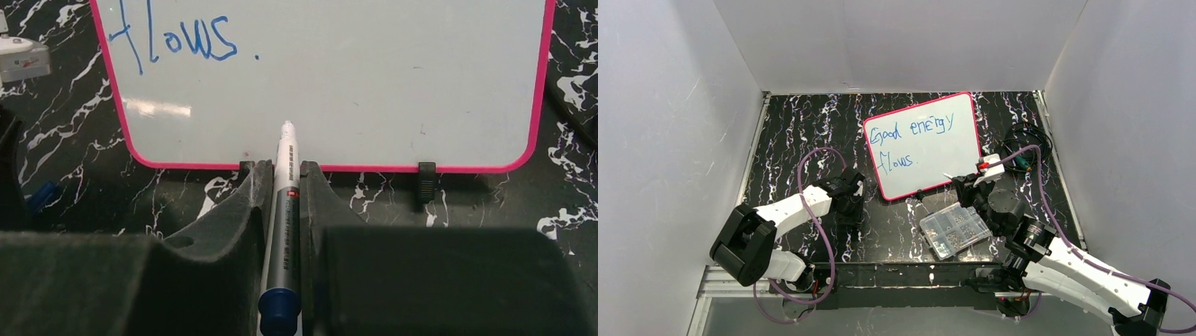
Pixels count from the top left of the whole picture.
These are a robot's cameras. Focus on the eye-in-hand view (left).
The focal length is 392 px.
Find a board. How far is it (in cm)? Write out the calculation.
Position in the image: (375, 65)
Endpoints: (98, 37), (548, 37)
Size in pixels = 548 - 98 = 450 px
True size: about 34.8 cm
Distance from the camera = focal length * true size / size in pixels = 392 * 34.8 / 450 = 30.3 cm
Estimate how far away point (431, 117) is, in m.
0.30
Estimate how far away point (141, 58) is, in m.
0.33
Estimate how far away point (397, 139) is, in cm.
31.2
